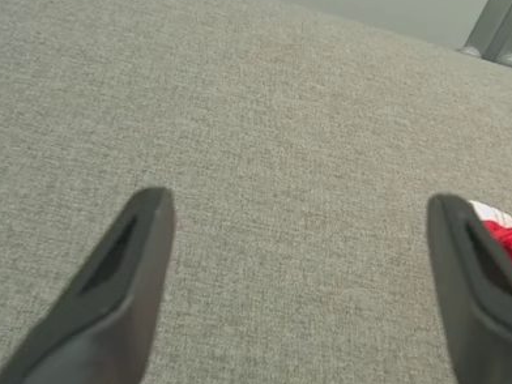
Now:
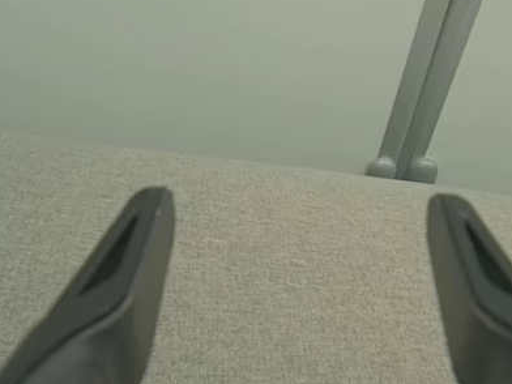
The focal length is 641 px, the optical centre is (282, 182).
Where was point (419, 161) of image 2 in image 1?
[507, 56]
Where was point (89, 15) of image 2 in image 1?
out of view
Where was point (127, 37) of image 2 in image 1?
out of view
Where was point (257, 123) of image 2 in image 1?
out of view
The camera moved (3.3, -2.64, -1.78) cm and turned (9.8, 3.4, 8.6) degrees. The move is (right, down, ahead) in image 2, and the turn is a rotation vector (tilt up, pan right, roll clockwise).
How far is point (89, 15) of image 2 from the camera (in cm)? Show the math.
Match in image 1: out of view, so can't triangulate
Estimated depth ≈ 61.7 cm
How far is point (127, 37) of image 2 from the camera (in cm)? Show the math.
Match in image 1: out of view, so can't triangulate
Estimated depth ≈ 63.9 cm
